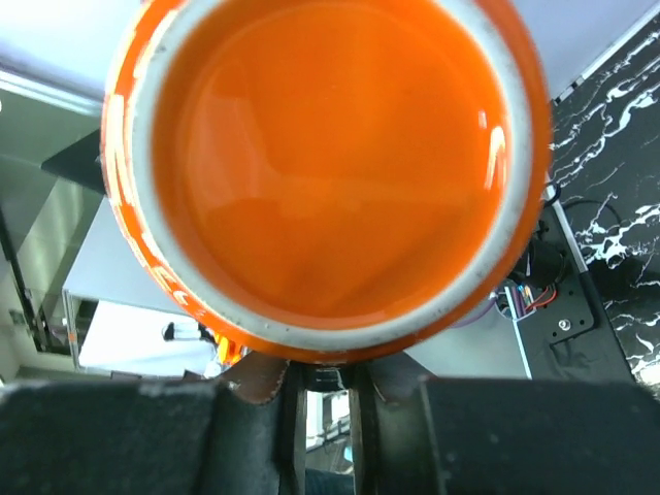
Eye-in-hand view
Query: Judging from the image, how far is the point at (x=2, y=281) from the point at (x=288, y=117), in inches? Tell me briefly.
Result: Close to 190.1 inches.
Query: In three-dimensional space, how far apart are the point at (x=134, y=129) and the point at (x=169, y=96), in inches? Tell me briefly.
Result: Somewhere around 0.3 inches.
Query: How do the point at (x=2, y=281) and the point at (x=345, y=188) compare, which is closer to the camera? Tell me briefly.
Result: That's the point at (x=345, y=188).
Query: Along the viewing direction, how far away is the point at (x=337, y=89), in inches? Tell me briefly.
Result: It's 3.1 inches away.
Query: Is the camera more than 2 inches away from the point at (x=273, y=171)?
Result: yes
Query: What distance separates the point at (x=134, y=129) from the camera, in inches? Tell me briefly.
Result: Approximately 2.8 inches.
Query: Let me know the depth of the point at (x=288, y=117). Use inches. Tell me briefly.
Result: The depth is 3.1 inches.
